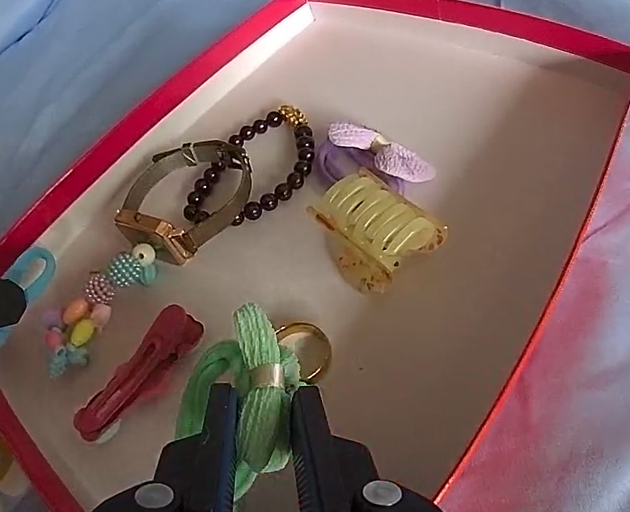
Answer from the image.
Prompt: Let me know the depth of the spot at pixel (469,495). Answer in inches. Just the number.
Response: 4.7

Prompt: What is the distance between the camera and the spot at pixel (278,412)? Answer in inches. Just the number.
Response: 4.6

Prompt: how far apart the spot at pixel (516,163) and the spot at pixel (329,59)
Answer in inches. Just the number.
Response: 5.1

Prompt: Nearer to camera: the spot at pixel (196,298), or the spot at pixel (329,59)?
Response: spot at pixel (196,298)

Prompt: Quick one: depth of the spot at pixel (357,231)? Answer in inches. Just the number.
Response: 6.2

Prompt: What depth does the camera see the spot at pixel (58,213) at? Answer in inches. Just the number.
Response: 8.7

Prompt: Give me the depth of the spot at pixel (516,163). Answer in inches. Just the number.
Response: 7.6

